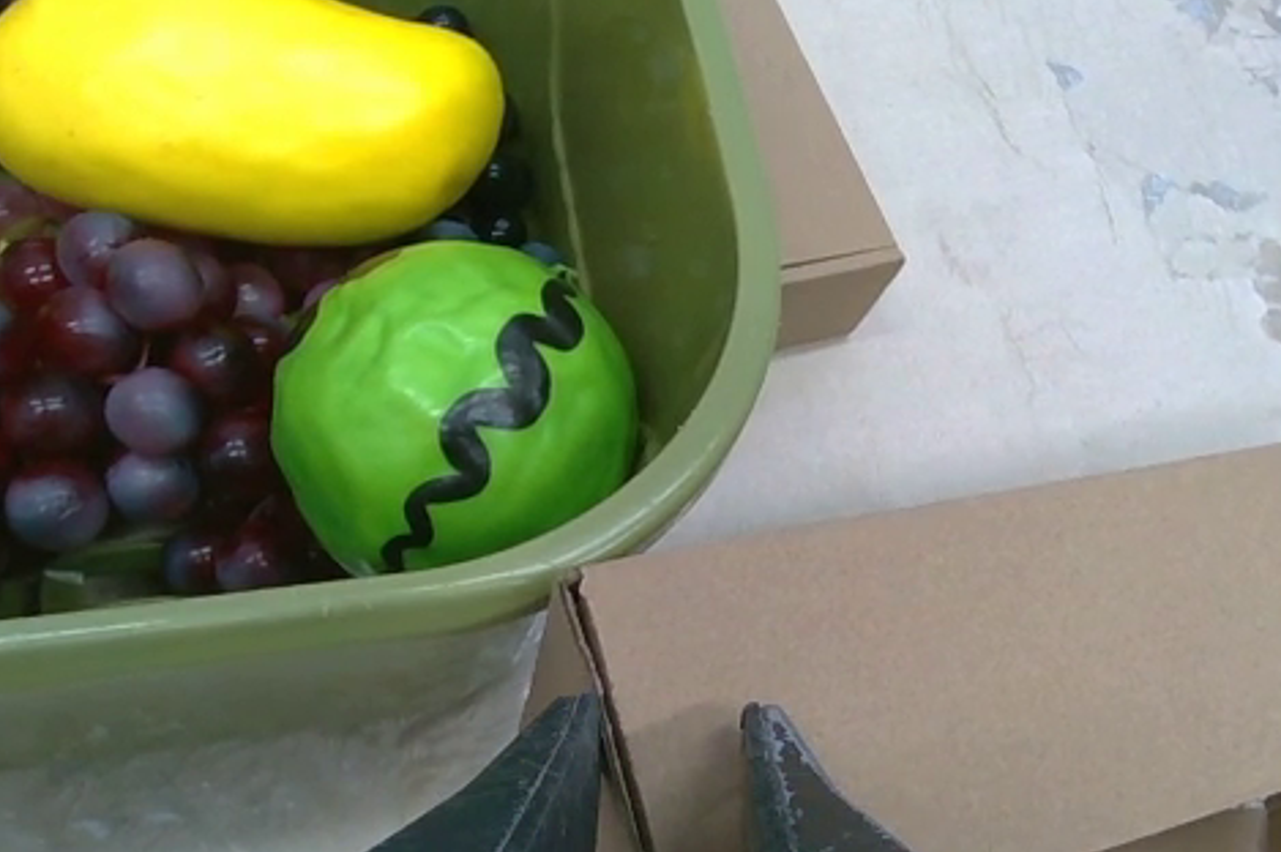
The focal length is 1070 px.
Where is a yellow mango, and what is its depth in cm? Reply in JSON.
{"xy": [192, 91], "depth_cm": 23.8}
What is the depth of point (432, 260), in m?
0.22
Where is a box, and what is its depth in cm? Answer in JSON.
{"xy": [1246, 697], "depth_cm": 17.1}
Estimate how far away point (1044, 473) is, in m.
0.41
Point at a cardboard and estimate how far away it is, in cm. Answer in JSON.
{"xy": [839, 252], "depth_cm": 35.1}
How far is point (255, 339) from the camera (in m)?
0.26
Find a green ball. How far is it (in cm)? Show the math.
Pixel: (457, 391)
Opposite edges: (288, 477), (607, 327)
Apparent size = sqrt((607 - 288)^2 + (477 - 327)^2) = 353 px
Real size ≈ 7.4 cm
Distance = focal length * real size / apparent size = 1070 * 7.4 / 353 = 22.4 cm
